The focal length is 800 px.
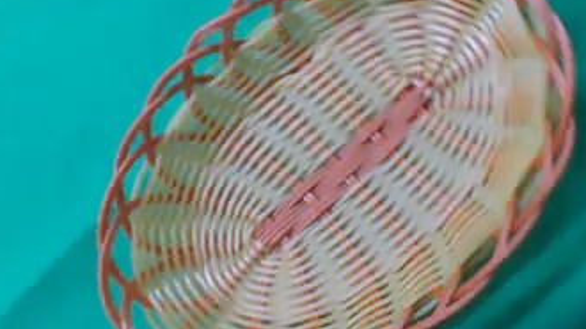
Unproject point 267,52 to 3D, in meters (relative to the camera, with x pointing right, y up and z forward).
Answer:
(-0.011, 0.047, 0.340)

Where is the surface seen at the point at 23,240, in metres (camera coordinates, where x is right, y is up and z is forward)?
(-0.133, -0.038, 0.425)

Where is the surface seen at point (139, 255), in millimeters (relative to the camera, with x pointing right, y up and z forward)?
(-65, -39, 359)

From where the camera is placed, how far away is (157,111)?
0.348 m

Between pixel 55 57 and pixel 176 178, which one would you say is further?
pixel 55 57

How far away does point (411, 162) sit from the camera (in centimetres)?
32.0

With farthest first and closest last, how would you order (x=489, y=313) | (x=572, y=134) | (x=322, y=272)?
(x=322, y=272), (x=489, y=313), (x=572, y=134)

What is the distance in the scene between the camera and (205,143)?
1.168 ft

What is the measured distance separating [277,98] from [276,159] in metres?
0.026

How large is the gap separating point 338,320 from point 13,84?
0.207 metres

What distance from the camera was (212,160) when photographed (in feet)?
1.174

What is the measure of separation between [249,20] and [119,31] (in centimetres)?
7.2

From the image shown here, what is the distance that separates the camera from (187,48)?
1.127ft

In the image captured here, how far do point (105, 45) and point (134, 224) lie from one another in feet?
0.300

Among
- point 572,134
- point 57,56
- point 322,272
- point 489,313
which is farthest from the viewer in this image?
point 57,56

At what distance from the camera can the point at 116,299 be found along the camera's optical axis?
0.393 m

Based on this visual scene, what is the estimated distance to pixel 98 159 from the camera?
1.313 ft

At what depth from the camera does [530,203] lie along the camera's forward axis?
0.287 metres

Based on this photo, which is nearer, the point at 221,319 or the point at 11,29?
the point at 221,319

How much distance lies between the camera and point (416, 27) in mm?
314

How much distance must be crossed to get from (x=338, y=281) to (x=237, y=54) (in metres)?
0.104

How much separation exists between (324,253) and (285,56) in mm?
85

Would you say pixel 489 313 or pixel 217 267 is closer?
pixel 489 313
